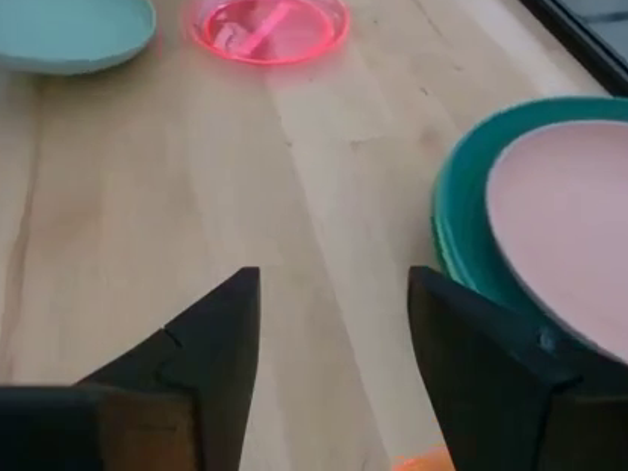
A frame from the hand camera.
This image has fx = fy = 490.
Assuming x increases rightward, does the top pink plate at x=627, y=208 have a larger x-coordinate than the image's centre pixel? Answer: Yes.
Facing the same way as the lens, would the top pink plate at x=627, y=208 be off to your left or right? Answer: Right.
